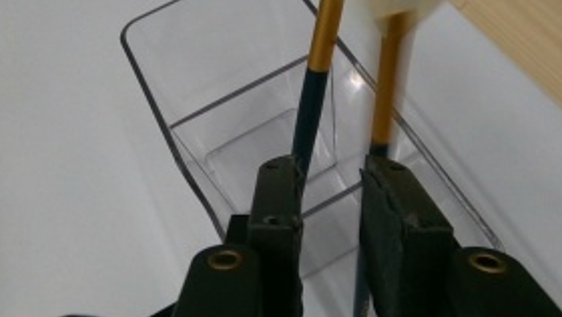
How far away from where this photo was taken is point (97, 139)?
0.839 feet

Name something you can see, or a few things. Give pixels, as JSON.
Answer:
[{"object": "blurred brush", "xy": [384, 89]}, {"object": "clear organizer", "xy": [163, 69]}]

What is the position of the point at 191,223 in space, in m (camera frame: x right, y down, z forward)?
(-0.046, 0.034, 0.225)

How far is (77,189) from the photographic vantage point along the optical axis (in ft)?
0.80

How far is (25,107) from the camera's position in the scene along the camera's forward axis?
0.896ft

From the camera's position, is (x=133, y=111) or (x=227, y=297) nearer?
(x=227, y=297)

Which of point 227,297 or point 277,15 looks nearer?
point 227,297

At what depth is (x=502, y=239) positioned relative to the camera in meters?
0.20

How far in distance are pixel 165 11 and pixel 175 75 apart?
2.7 centimetres

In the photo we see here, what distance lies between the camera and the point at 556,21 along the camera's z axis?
285mm

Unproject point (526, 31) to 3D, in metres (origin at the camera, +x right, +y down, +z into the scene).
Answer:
(0.163, -0.084, 0.285)

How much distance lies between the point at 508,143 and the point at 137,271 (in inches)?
7.96

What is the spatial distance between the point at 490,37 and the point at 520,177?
0.11 meters

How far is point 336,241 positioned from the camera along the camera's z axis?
0.21 metres

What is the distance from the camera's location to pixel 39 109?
27.1 centimetres

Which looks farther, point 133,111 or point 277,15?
point 133,111

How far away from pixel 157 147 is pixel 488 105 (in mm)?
186

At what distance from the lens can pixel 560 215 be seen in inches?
8.17
